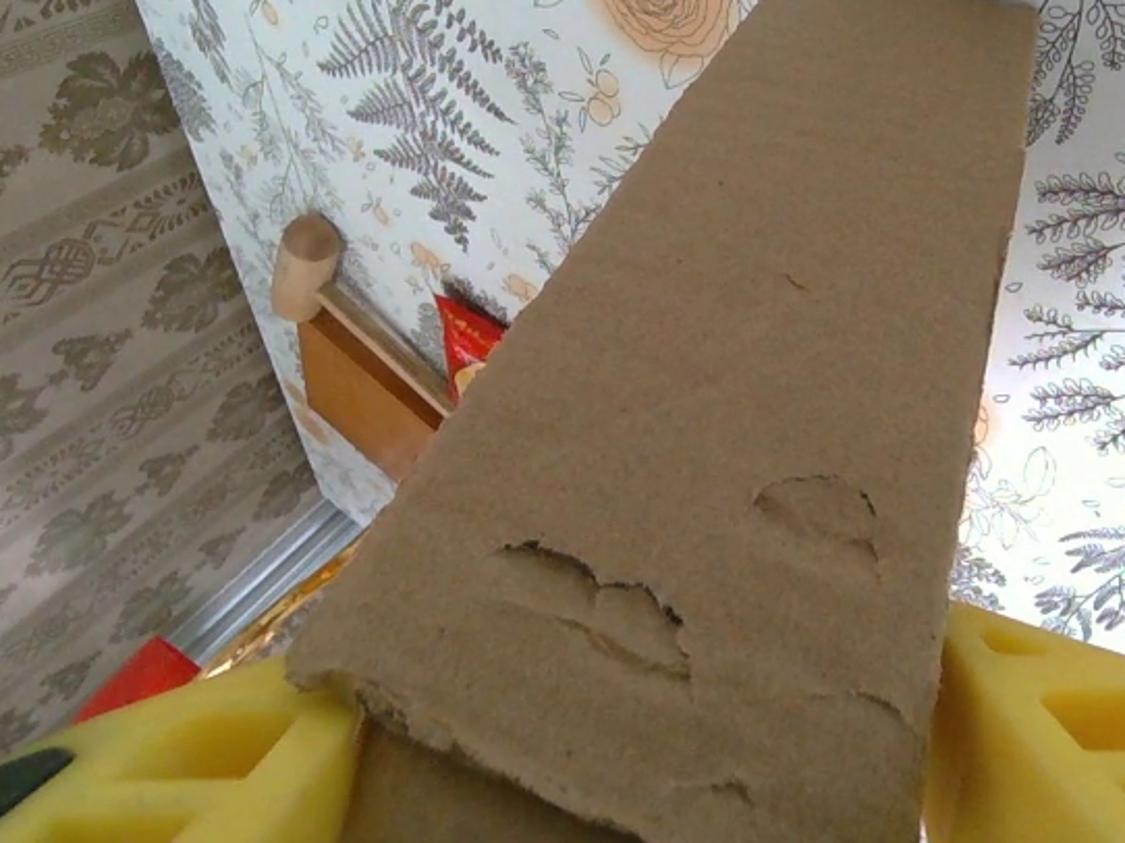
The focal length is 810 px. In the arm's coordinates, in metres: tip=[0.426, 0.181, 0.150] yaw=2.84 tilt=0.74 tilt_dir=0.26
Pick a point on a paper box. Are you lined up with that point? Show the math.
Paper box: at (646, 594)
Where the gripper would land if it went straight down: (1056, 136)
Error right in the image ≈ 0.000 m
Error up in the image ≈ 0.022 m (measured in the arm's xy plane; from this camera angle, the point appears below the landing spot)
Image right, in the arm's axes = (cos(yaw), sin(yaw)) = (cos(2.84), sin(2.84)) = (-0.955, 0.297)
Image up, in the arm's axes = (-sin(yaw), cos(yaw)) = (-0.297, -0.955)
Move = error right × image right + error up × image up = 0.000 × (-0.955, 0.297) + 0.022 × (-0.297, -0.955) = (-0.007, -0.021) m
Target = tip + move = (0.426, 0.181) + (-0.007, -0.021) = (0.419, 0.160) m
Distance to move = √((-0.007)² + (-0.021)²) = 0.022 m
Lined up (within 0.02 m)? 0.022 ≥ 0.02, so no
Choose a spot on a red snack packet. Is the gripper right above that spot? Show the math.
Red snack packet: at (472, 335)
Where the gripper would land if it went straight down: (1056, 136)
Error right in the image ≈ -0.191 m
Error up in the image ≈ -0.156 m
Image right, in the arm's axes = (cos(yaw), sin(yaw)) = (cos(2.84), sin(2.84)) = (-0.955, 0.297)
Image up, in the arm's axes = (-sin(yaw), cos(yaw)) = (-0.297, -0.955)
Move = error right × image right + error up × image up = -0.191 × (-0.955, 0.297) + (-0.156) × (-0.297, -0.955) = (0.229, 0.092) m
Target = tip + move = (0.426, 0.181) + (0.229, 0.092) = (0.655, 0.273) m
Distance to move = √(0.229² + 0.092²) = 0.247 m
Lined up (within 0.02 m)? 0.247 ≥ 0.02, so no
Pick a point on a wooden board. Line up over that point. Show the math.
Wooden board: at (360, 397)
Where the gripper would land if it went straight down: (1056, 136)
Error right in the image ≈ -0.300 m
Error up in the image ≈ -0.264 m
Image right, in the arm's axes = (cos(yaw), sin(yaw)) = (cos(2.84), sin(2.84)) = (-0.955, 0.297)
Image up, in the arm's axes = (-sin(yaw), cos(yaw)) = (-0.297, -0.955)
Move = error right × image right + error up × image up = -0.300 × (-0.955, 0.297) + (-0.264) × (-0.297, -0.955) = (0.365, 0.163) m
Target = tip + move = (0.426, 0.181) + (0.365, 0.163) = (0.791, 0.344) m
Distance to move = √(0.365² + 0.163²) = 0.400 m
Lined up already (within 0.02 m)? 0.400 ≥ 0.02, so no
